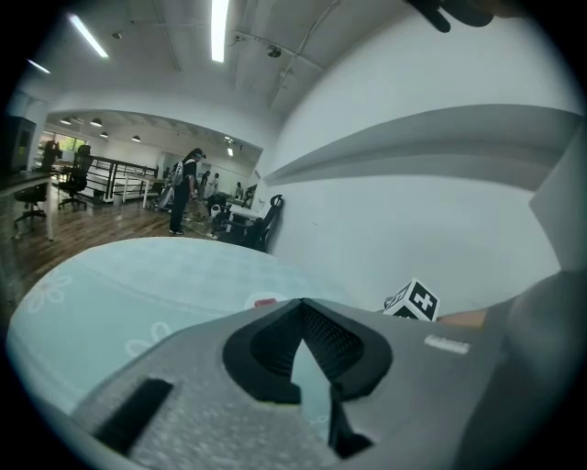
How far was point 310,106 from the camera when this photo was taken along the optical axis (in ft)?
4.252

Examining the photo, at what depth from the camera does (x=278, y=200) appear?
5.625 feet

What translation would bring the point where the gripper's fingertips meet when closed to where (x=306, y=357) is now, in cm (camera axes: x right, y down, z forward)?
(1.7, 22.6, 14.1)

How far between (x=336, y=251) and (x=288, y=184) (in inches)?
47.87

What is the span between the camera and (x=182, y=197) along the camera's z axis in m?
1.996

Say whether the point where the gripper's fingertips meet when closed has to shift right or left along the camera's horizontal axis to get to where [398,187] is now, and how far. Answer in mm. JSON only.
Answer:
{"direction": "right", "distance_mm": 433}

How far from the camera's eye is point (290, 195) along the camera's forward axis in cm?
156.4

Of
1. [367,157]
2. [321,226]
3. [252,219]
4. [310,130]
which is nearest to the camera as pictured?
[367,157]

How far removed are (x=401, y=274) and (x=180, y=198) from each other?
2967 millimetres

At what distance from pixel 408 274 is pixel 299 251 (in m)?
0.797

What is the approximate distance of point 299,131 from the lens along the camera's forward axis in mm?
1352

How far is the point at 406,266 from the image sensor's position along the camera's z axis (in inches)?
16.58

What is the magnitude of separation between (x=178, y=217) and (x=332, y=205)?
8.695 feet

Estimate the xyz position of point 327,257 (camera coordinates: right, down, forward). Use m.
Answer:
(0.193, 0.142, 0.813)

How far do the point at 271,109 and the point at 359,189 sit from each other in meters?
3.293

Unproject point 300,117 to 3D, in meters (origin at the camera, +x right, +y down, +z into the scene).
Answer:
(0.061, -1.523, 1.505)

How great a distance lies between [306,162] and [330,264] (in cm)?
93.2

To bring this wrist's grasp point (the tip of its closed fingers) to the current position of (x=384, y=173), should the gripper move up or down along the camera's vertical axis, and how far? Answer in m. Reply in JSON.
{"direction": "up", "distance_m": 0.341}

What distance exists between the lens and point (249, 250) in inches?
29.20

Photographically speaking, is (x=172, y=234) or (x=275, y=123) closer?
(x=172, y=234)

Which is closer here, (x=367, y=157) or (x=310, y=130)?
(x=367, y=157)

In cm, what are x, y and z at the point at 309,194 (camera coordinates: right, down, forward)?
(12.0, -34.6, 117.2)

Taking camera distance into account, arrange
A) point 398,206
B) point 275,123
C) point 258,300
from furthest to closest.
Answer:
point 275,123 → point 398,206 → point 258,300

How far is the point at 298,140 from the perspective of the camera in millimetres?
1281

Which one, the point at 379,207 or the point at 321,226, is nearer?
the point at 379,207

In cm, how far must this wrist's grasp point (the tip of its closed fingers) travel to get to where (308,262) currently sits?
87.4

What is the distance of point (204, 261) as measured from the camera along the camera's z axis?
0.470 meters
